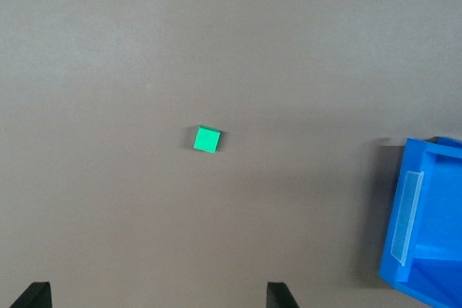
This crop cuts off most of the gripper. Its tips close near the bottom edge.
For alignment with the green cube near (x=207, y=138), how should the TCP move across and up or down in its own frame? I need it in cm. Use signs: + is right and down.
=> (4.9, -7.3)
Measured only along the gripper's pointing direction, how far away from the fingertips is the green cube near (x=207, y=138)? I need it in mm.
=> 423
